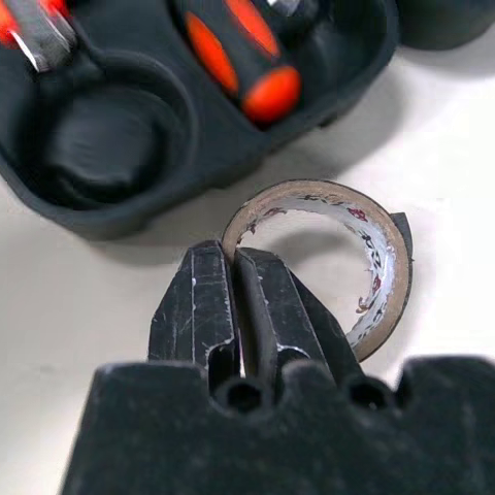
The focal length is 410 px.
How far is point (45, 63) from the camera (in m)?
0.135
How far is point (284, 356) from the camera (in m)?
0.064
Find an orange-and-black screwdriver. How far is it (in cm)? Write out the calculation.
Location: (233, 41)
Endpoints: (210, 71), (271, 30)
Size in the image = sqrt((271 - 210)^2 + (71 - 30)^2) = 73 px
Actual size: about 2.4 cm
Distance from the camera = focal length * actual size / size in the image = 410 * 2.4 / 73 = 13.5 cm
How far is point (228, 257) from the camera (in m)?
0.120
